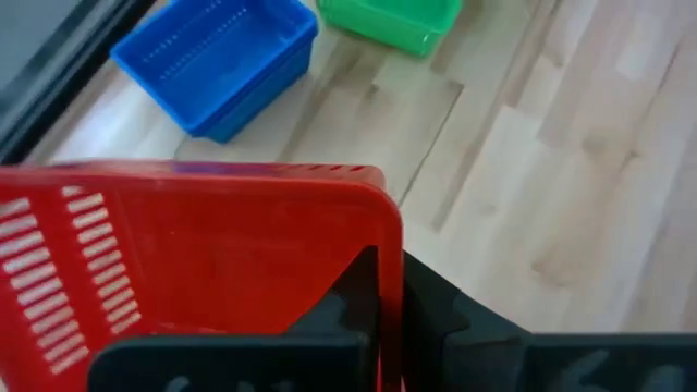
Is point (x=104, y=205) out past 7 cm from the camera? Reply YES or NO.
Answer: YES
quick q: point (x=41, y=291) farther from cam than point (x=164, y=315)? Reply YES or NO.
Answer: NO
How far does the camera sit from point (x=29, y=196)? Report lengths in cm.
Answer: 14 cm
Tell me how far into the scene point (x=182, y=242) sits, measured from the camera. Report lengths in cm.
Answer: 17 cm
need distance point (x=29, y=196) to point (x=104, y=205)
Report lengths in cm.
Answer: 3 cm
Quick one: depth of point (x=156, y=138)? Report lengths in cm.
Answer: 37 cm
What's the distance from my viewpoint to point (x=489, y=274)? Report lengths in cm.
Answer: 33 cm
